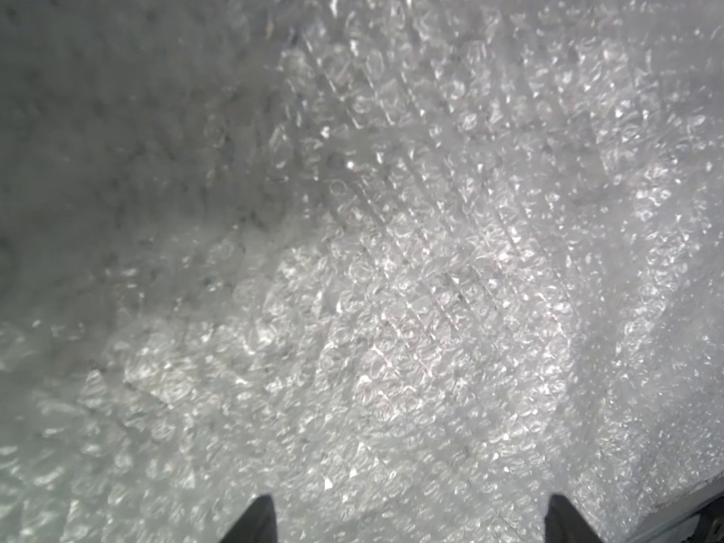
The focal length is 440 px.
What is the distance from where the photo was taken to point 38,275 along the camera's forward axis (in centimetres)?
11.4

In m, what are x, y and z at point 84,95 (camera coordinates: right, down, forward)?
(-0.061, -0.037, 0.104)

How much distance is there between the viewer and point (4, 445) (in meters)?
0.126

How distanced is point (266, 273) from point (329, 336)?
0.031m

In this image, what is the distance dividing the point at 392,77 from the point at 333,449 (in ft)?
0.406

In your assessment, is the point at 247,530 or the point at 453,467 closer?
the point at 247,530

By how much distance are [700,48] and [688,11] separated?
0.016 meters

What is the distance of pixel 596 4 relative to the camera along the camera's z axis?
5.39 inches

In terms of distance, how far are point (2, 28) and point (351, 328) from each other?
109 mm

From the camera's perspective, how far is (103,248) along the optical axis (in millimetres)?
116

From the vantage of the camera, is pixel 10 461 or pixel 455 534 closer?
pixel 10 461

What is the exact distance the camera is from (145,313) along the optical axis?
0.126m

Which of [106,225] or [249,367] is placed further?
[249,367]

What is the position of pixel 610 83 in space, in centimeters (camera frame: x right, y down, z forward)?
(9.0, -6.4, 15.0)

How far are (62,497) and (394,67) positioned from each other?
0.151 metres

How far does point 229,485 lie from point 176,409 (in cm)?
3.6

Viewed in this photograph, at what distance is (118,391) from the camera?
13.1cm

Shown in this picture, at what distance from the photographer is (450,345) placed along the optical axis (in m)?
0.169

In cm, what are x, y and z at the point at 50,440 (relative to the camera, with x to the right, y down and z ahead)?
(-8.5, 4.4, 12.9)

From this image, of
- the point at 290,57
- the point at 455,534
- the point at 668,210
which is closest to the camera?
the point at 290,57

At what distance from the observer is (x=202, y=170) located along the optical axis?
0.118 metres

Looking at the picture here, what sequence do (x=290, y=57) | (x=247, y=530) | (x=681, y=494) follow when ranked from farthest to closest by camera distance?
(x=681, y=494) > (x=290, y=57) > (x=247, y=530)

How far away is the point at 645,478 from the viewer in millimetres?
271
